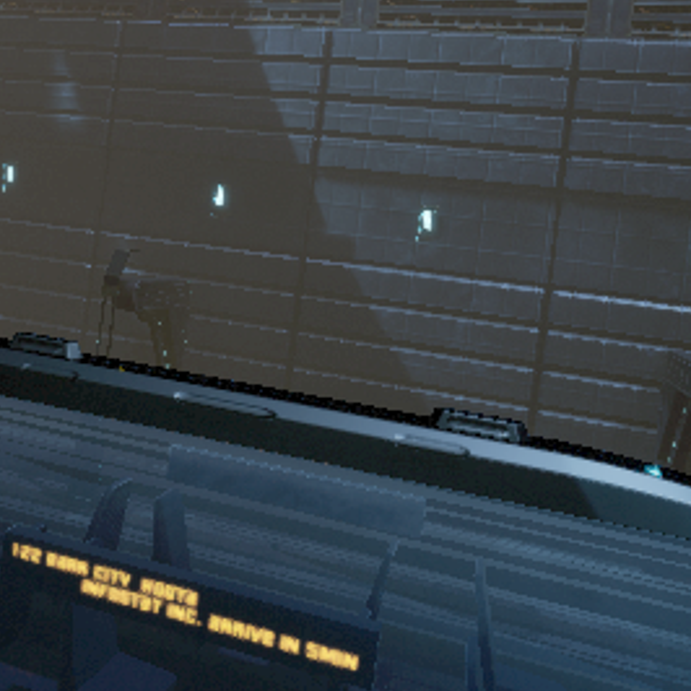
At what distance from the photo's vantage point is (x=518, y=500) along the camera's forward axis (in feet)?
15.1

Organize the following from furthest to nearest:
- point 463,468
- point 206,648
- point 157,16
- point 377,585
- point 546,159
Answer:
point 157,16, point 546,159, point 206,648, point 377,585, point 463,468

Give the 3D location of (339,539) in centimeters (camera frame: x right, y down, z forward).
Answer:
(-29, 407, 1900)

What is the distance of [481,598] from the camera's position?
5.38 meters

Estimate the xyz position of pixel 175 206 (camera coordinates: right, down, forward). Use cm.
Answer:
(-474, -386, 2213)

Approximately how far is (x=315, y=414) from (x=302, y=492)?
153 centimetres

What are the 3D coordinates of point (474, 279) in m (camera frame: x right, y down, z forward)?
(3.04, -1.76, 21.14)

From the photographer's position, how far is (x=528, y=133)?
20.2m

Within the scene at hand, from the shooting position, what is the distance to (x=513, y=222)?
67.7 feet

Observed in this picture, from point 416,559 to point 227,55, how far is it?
13307 millimetres

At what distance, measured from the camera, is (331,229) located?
844 inches

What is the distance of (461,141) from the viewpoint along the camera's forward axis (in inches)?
806

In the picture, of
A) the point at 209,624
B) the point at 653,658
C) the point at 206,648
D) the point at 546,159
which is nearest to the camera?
the point at 209,624

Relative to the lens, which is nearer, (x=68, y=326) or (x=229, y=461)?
(x=229, y=461)

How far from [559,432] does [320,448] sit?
54.9 feet

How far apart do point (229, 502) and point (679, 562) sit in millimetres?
10152

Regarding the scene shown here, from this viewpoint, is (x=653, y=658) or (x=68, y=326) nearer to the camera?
(x=653, y=658)

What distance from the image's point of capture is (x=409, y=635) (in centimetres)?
618

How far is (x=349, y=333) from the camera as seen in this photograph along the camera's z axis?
21414 millimetres

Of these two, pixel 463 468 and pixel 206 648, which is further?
pixel 206 648

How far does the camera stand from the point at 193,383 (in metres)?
5.02

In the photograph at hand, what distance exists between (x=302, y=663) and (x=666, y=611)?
16.0 meters

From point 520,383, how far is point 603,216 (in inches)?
172
